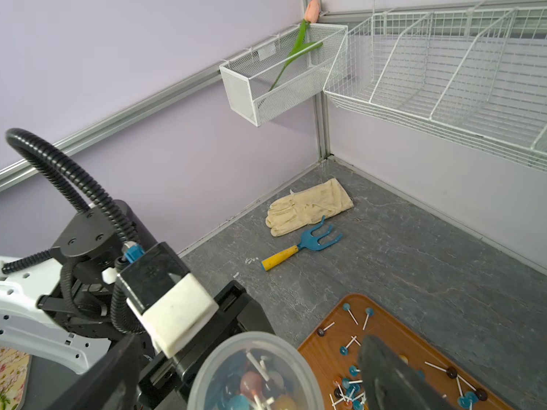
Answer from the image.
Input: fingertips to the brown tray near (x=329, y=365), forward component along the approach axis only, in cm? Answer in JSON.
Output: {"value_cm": 22.8}
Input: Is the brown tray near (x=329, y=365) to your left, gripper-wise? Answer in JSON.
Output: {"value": false}
